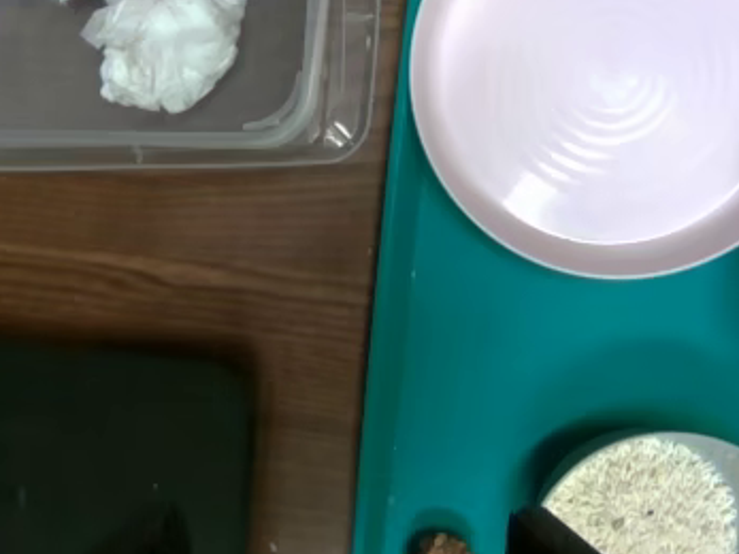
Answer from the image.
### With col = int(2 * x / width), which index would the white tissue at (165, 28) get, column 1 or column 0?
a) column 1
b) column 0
b)

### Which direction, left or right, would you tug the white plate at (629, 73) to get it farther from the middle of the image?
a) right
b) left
a)

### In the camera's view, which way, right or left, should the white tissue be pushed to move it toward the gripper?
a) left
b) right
b)

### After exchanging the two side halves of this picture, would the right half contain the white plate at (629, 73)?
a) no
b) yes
a)

